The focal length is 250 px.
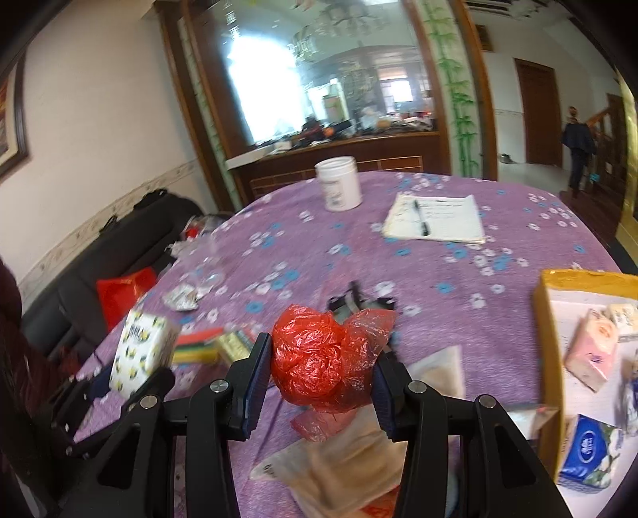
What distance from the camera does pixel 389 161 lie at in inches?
40.64

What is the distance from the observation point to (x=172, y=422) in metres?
0.062

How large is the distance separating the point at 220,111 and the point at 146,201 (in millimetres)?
733

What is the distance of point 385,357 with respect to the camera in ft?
0.324

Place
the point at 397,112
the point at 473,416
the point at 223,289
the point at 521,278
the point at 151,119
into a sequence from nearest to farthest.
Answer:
the point at 473,416
the point at 521,278
the point at 223,289
the point at 397,112
the point at 151,119

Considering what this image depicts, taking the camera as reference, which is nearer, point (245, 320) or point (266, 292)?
point (245, 320)

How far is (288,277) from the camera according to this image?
0.362 metres

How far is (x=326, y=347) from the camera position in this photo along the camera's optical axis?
10.7 centimetres

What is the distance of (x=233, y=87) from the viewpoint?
1.247 metres

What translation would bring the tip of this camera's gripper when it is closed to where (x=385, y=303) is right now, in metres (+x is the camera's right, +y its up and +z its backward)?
(0.057, 0.014, -0.067)

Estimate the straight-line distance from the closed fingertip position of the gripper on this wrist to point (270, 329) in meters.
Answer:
0.165

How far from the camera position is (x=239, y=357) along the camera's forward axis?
0.221 meters

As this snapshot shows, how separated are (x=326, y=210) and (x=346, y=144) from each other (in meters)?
0.700

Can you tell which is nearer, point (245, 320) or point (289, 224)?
point (245, 320)

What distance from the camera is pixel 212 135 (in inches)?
54.34

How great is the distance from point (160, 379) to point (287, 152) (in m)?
1.255

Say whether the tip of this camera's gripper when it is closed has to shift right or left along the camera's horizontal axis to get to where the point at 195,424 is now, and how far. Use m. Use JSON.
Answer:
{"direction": "left", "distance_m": 0.037}

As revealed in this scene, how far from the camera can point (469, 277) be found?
264 mm

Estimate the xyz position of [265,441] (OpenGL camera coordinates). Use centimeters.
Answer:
(-4.2, -14.1, -17.0)

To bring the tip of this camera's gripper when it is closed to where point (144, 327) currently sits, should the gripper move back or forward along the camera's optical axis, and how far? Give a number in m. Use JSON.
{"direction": "forward", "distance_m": 0.022}

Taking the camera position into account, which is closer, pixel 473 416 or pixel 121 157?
pixel 473 416

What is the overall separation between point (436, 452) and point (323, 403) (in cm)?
6.1

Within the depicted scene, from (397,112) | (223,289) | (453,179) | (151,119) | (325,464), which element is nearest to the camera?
(325,464)

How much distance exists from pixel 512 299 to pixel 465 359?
0.356ft

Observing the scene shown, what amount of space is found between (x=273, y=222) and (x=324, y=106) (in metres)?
1.012

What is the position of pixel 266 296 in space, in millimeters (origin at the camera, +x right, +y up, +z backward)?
(-67, -29, -334)

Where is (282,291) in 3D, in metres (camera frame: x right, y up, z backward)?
(-0.045, -0.023, -0.337)
